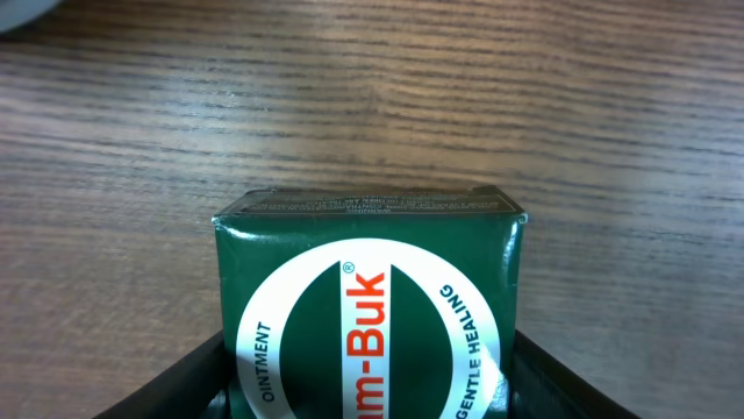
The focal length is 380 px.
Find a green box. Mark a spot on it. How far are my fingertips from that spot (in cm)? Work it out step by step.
Where the fingertips would meet: pixel (368, 344), depth ~ 9.5 cm
Green box: pixel (367, 275), depth ~ 7.7 cm
Ahead = object depth - fingertip depth = 7.7 - 9.5 = -1.8 cm
Right of the fingertips ~ 0.0 cm
Down from the fingertips ~ -2.1 cm
Straight-line distance = sqrt(ahead**2 + right**2 + down**2) = sqrt((-1.8)**2 + 0.0**2 + (-2.1)**2) = 2.8 cm
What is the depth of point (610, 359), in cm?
11.2
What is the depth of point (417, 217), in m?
0.075
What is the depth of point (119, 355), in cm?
11.7
